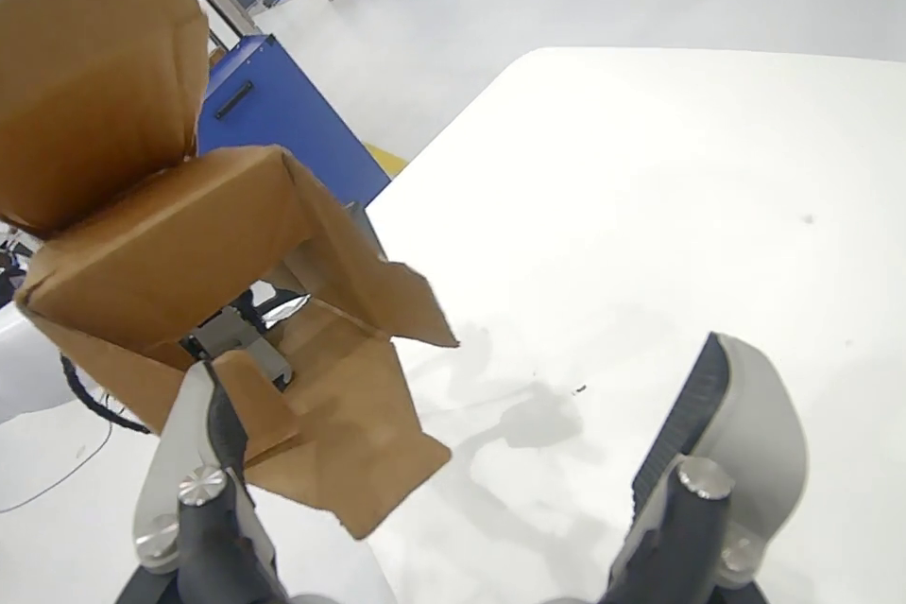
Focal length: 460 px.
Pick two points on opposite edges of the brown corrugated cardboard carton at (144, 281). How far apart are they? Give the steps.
Actual span ≈ 8.4 cm
Opposite edges: (60, 347), (298, 163)
Span in the image = √((298 - 60)² + (347 - 163)²) = 301 px
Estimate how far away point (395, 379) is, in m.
0.164
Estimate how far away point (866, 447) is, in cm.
24.3
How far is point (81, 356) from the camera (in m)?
0.118
